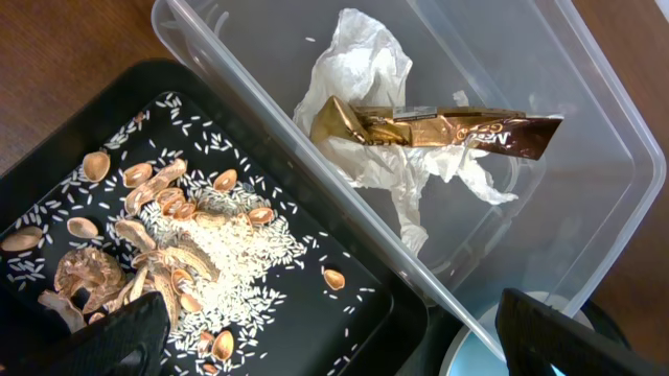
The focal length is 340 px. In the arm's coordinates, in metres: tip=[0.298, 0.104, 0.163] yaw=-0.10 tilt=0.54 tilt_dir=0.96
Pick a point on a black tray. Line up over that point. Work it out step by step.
Black tray: pixel (305, 341)
Where the gripper would land: (270, 233)
Error right in the picture ~ 0.030 m
Error up in the picture ~ -0.087 m
Picture right, in the arm's axes = (cos(yaw), sin(yaw)) = (cos(-0.10), sin(-0.10)) = (0.995, -0.100)
Picture up, in the arm's axes = (-sin(yaw), cos(yaw)) = (0.100, 0.995)
Move = error right * picture right + error up * picture up = 0.030 * (0.995, -0.100) + (-0.087) * (0.100, 0.995) = (0.021, -0.090) m
New position = tip + move = (0.298, 0.104) + (0.021, -0.090) = (0.319, 0.014) m
Length of the move = sqrt(0.021**2 + (-0.090)**2) = 0.092 m
Lined up already (within 0.02 m)? 0.092 >= 0.02, so no
